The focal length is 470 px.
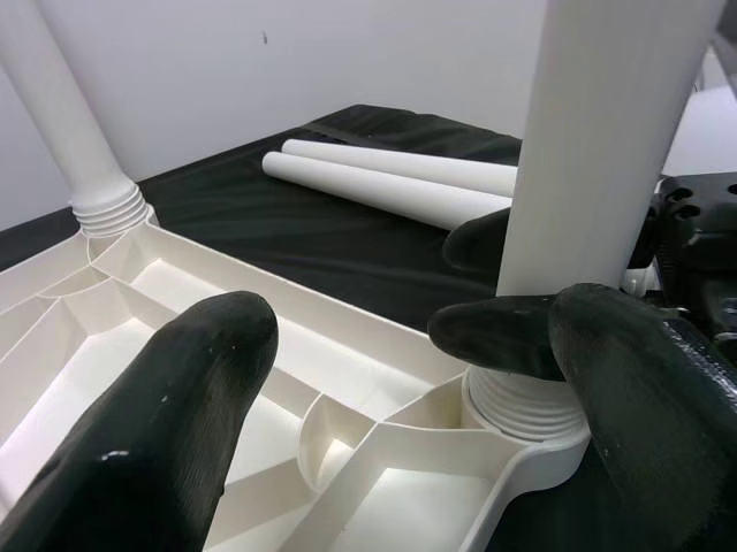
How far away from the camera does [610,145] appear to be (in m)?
0.11

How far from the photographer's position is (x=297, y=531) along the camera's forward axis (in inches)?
6.49

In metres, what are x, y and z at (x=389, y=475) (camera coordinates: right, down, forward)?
(0.007, 0.084, 0.195)

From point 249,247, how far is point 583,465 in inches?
10.82

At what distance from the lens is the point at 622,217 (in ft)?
0.41

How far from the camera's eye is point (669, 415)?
0.208ft

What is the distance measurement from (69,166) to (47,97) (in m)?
0.05

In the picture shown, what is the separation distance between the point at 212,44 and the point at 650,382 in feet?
1.95

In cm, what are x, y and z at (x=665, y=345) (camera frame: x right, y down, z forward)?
(4.2, 1.0, 6.7)

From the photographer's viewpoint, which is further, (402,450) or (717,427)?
(402,450)

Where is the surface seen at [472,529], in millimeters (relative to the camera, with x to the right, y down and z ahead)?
(34, 87, 159)

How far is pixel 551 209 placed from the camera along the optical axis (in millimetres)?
128

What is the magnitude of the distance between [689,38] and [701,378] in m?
0.08

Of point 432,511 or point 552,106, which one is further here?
point 432,511

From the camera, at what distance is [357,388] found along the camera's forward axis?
0.772 feet

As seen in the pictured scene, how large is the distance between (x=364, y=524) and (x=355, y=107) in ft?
1.85

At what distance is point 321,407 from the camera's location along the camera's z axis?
199mm

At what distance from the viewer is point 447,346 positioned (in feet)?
0.51

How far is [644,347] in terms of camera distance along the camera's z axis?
0.230ft

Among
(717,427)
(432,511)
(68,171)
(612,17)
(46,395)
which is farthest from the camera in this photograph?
(68,171)

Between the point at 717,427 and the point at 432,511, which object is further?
the point at 432,511

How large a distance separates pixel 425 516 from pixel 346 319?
0.10 meters

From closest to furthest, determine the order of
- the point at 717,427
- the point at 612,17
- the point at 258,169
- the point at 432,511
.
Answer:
the point at 717,427 < the point at 612,17 < the point at 432,511 < the point at 258,169
